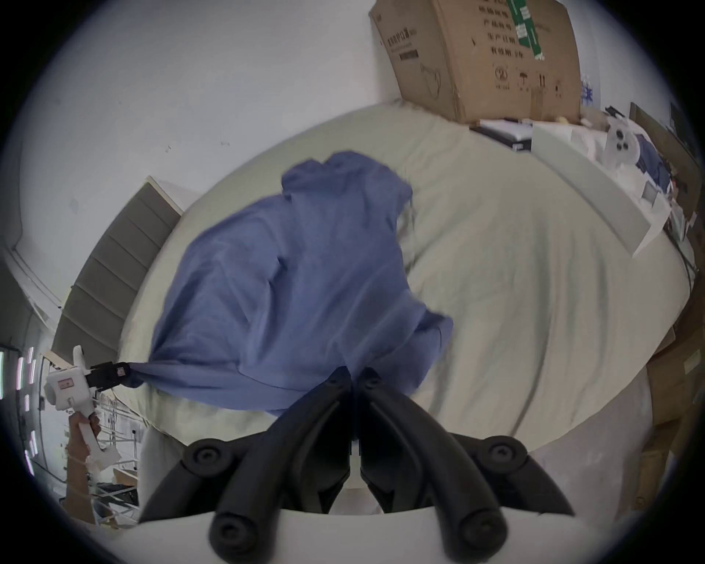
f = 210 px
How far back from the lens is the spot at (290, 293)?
about 240 mm
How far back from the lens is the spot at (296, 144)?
about 691 mm
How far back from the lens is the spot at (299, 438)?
about 53 mm
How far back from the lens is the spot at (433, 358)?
about 155 mm
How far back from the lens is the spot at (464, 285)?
about 184 mm
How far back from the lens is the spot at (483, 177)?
about 253 mm
